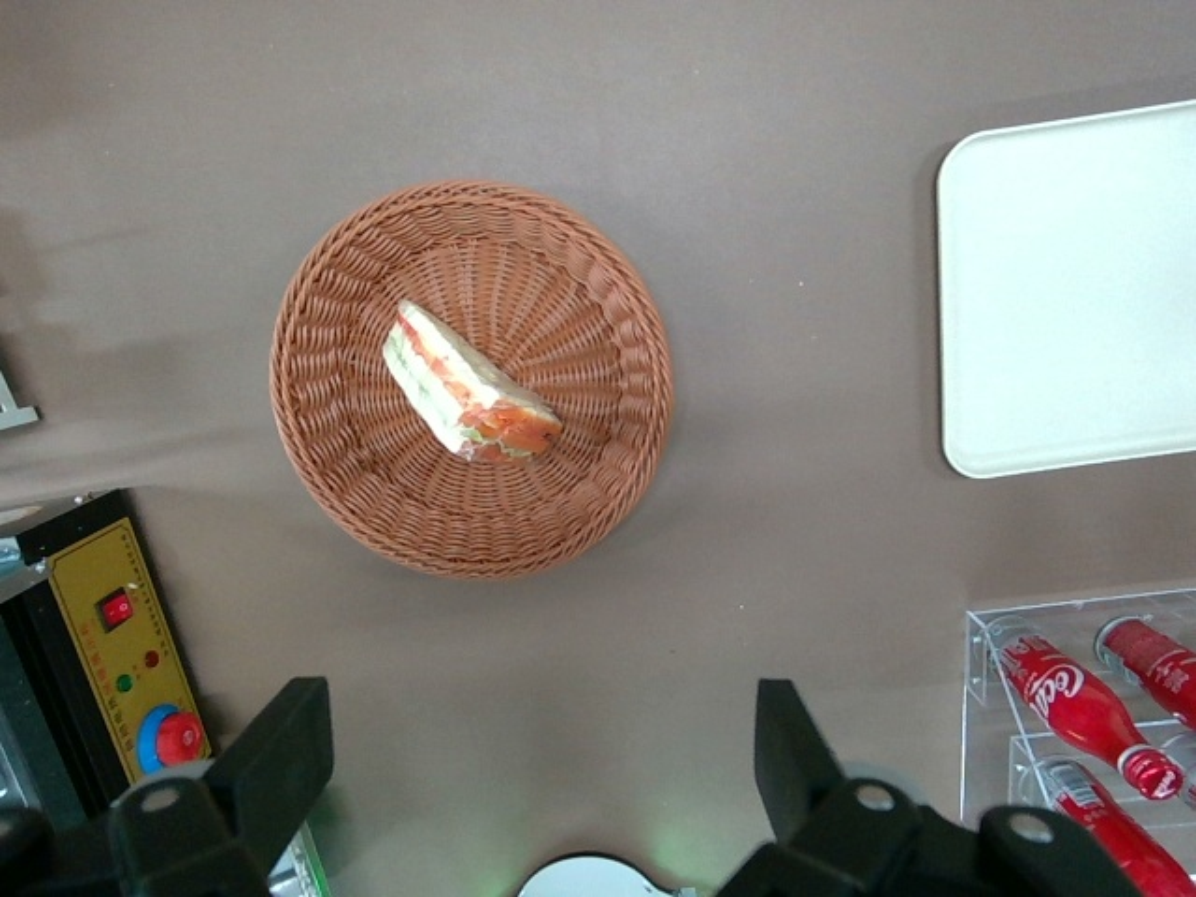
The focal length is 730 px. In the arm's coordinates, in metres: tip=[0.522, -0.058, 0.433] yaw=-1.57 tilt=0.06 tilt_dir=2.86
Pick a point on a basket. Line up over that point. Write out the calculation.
Basket: pixel (492, 256)
Spot straight below the gripper: (593, 405)
Gap right in the image ≈ -0.075 m
Gap up in the image ≈ 0.113 m
Image right, in the arm's axes = (cos(yaw), sin(yaw)) = (cos(-1.57), sin(-1.57)) = (0.001, -1.000)
Image up, in the arm's axes = (-sin(yaw), cos(yaw)) = (1.000, 0.001)
Move = gap right × image right + gap up × image up = -0.075 × (0.001, -1.000) + 0.113 × (1.000, 0.001) = (0.113, 0.075) m
New position = tip + move = (0.522, -0.058) + (0.113, 0.075) = (0.635, 0.017) m
Distance to move = √(0.113² + 0.075²) = 0.136 m
Lined up before moving (within 0.02 m)? 0.136 ≥ 0.02, so no
